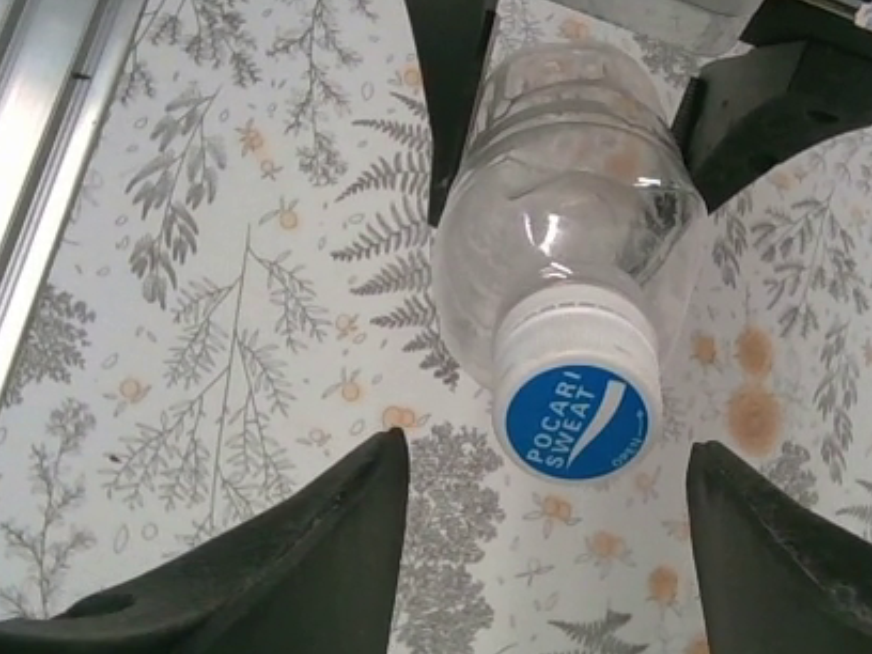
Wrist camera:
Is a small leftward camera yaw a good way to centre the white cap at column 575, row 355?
No
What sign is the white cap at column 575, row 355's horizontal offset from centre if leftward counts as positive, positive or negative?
Negative
